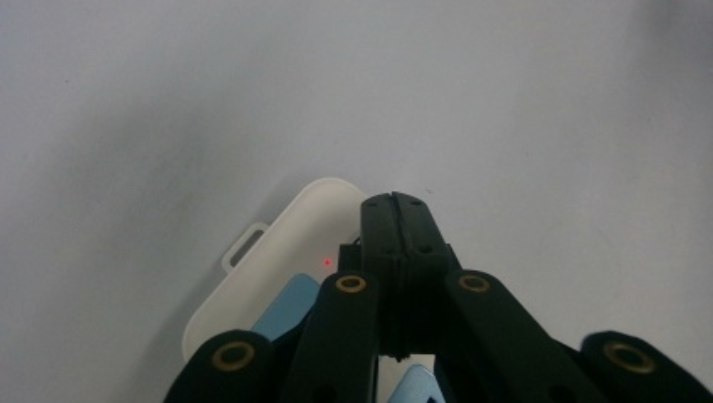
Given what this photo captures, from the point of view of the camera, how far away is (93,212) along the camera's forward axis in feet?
0.428

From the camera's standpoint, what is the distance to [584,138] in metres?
0.174

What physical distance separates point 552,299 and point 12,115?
0.221 meters

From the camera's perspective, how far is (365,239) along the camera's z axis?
83 millimetres

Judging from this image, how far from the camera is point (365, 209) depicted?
10.7cm

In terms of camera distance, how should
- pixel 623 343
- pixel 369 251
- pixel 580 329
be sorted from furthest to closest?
1. pixel 580 329
2. pixel 369 251
3. pixel 623 343

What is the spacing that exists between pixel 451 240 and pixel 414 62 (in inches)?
3.31

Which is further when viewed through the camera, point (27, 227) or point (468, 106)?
point (468, 106)

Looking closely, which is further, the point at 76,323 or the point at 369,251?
the point at 76,323

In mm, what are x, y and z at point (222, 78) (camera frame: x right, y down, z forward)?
(-56, -52, 152)

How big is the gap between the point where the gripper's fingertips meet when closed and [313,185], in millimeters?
27

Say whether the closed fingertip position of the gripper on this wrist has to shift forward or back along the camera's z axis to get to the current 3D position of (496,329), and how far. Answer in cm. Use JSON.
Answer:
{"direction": "back", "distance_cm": 5.6}

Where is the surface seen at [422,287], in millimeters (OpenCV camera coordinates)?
(14, 18, 76)

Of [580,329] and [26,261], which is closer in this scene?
[26,261]

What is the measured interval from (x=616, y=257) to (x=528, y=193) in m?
0.047

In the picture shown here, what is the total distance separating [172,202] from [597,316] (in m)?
0.176

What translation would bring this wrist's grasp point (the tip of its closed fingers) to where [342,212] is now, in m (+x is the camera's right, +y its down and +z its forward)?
(-0.014, -0.004, 0.002)

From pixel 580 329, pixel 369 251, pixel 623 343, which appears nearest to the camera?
pixel 623 343

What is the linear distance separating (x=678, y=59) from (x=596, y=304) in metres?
0.149

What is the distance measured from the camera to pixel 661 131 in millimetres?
183

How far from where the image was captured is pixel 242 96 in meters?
0.151

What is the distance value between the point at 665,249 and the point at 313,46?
18.4cm

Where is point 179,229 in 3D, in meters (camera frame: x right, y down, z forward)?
(-0.065, 0.010, 0.134)

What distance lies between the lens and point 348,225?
114mm

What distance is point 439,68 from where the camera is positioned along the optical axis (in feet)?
0.561

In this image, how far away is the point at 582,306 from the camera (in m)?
0.151

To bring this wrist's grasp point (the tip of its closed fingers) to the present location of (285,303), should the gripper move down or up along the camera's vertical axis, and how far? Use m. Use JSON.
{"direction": "down", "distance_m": 0.022}
